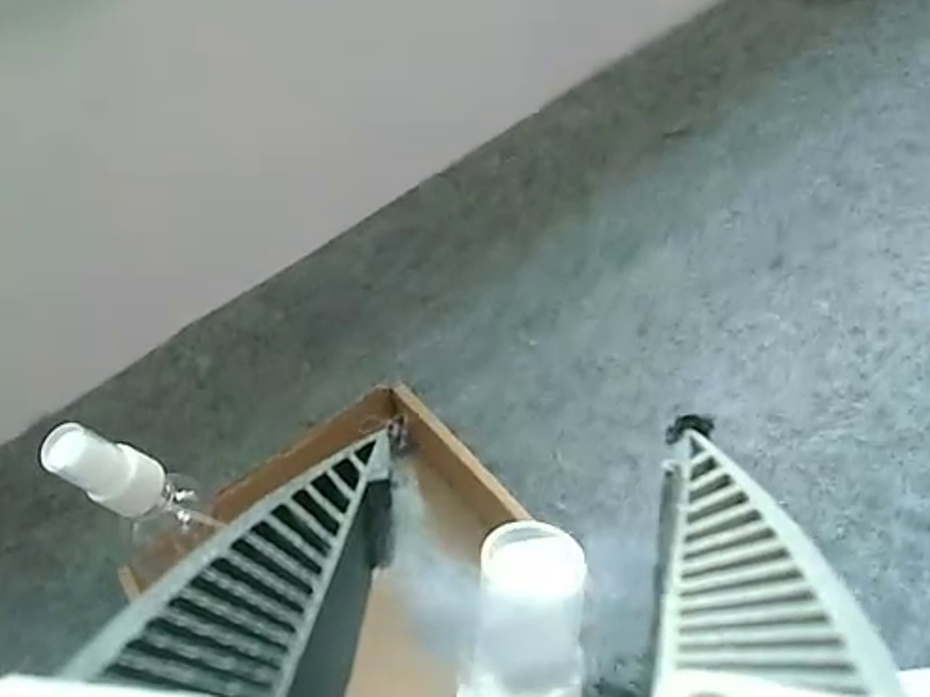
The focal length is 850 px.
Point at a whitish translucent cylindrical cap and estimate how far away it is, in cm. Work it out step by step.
Position in the image: (121, 478)
Edges: (44, 440), (158, 497)
Span in the image = sqrt((158 - 44)^2 + (497 - 440)^2) = 127 px
Physical span: about 4.5 cm
Distance = focal length * physical span / span in the image = 850 * 4.5 / 127 = 30.1 cm
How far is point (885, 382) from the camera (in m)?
0.405
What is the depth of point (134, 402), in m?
0.503
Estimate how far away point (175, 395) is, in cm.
50.0
